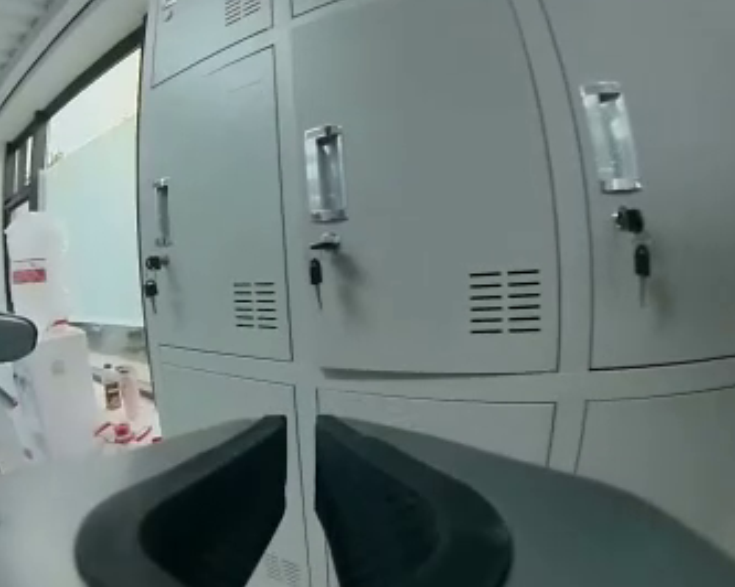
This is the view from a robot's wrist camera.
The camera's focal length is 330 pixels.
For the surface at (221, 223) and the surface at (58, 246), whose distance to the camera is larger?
surface at (58, 246)
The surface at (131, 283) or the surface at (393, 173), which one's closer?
surface at (393, 173)
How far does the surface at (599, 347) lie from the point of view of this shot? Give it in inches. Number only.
12.0
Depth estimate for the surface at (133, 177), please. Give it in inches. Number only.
57.8
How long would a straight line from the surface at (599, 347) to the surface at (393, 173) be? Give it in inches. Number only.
10.5
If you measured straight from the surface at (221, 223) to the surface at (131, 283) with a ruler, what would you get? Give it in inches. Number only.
64.4
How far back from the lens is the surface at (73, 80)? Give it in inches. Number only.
63.2
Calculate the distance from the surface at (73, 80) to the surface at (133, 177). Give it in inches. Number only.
53.2
